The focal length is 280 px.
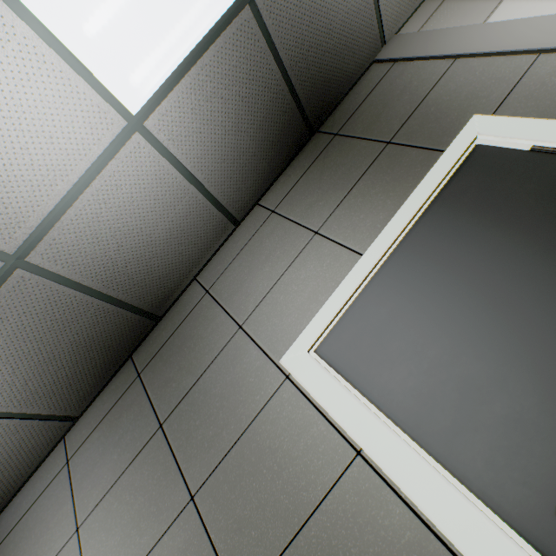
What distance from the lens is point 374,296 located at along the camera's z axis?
148 cm

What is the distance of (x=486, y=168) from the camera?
149 cm

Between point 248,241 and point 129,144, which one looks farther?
point 248,241

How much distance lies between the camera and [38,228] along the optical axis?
1521 millimetres

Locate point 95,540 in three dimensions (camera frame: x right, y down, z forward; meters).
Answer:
(-1.09, 1.57, 1.66)

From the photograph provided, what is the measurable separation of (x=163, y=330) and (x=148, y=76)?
168cm

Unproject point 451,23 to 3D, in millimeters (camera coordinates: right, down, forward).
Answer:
(1349, -1978, 2164)

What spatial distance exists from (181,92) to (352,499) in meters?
2.25

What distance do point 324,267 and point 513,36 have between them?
191cm

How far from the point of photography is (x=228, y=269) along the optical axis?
2156 mm

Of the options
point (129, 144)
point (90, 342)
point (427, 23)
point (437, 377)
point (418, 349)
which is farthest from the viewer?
point (427, 23)

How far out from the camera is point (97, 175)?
1.57 m

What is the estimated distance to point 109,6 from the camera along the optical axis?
1299 millimetres

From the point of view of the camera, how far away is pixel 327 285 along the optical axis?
1.67 m

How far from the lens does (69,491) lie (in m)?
1.94

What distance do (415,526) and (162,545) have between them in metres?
1.29

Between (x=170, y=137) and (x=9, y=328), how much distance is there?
1487 millimetres

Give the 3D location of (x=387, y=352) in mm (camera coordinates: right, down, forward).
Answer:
(520, 355, 1327)

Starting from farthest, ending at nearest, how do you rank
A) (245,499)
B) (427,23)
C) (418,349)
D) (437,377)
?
(427,23) > (245,499) > (418,349) > (437,377)

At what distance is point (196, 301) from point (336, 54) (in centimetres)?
221

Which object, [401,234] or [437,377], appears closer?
[437,377]

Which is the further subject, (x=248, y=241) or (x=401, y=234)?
(x=248, y=241)

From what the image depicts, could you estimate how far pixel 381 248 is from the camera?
157cm
